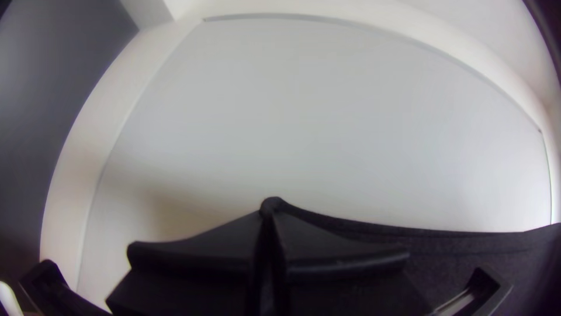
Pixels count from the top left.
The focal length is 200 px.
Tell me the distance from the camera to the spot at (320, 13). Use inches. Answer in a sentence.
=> The distance between the lens and the spot at (320, 13) is 22.5 inches.
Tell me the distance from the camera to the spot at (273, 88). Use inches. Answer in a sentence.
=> The distance between the lens and the spot at (273, 88) is 19.0 inches.
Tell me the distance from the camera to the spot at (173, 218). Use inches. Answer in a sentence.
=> The distance between the lens and the spot at (173, 218) is 15.9 inches.
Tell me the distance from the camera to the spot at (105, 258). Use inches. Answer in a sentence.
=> The distance between the lens and the spot at (105, 258) is 15.5 inches.
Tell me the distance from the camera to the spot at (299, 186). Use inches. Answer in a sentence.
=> The distance between the lens and the spot at (299, 186) is 14.8 inches.
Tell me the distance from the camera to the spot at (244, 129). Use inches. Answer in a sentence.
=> The distance between the lens and the spot at (244, 129) is 17.9 inches.
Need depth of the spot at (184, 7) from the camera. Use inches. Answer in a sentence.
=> From the viewpoint of this photo, the spot at (184, 7) is 30.2 inches away.
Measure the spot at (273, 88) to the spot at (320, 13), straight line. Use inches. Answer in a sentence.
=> Taking depth into account, the spot at (273, 88) and the spot at (320, 13) are 16.3 inches apart.
